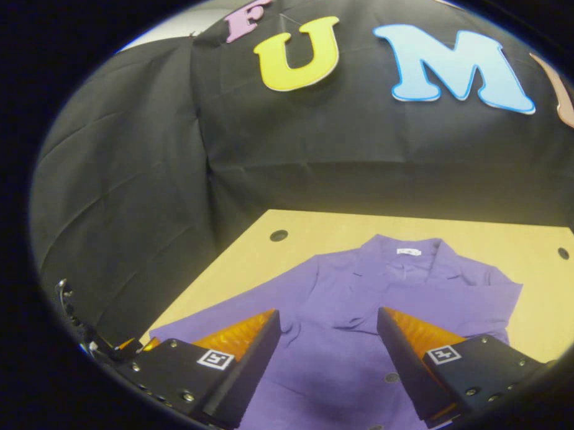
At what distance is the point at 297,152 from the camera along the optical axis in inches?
22.33

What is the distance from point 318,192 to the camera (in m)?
0.600

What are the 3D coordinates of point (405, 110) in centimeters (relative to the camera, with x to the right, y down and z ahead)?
(24.9, -27.4, 32.9)

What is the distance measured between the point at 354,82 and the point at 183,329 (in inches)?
28.80

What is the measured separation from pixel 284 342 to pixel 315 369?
76mm

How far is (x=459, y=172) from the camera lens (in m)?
0.317

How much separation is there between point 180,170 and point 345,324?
0.858 m

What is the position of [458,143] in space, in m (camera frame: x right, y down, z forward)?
(0.359, -0.189, 0.286)

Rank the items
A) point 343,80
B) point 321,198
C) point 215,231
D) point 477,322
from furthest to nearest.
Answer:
point 215,231
point 321,198
point 343,80
point 477,322

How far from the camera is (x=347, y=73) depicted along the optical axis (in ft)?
1.177

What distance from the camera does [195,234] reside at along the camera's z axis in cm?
88.9

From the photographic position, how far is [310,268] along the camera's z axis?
1.343ft

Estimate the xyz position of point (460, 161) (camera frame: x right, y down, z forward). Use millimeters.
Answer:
(376, -147, 302)

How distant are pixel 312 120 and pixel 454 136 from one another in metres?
0.364

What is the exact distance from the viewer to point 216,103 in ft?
2.138

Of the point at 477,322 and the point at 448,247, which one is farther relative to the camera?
the point at 448,247

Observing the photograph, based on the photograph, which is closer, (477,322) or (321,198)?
(477,322)

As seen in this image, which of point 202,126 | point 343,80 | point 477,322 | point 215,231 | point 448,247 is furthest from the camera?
point 215,231

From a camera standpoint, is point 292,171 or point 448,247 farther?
point 292,171

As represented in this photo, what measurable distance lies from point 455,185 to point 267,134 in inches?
22.33

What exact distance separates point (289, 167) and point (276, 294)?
1.397 feet

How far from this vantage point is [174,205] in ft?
2.540

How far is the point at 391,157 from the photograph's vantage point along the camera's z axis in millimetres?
410
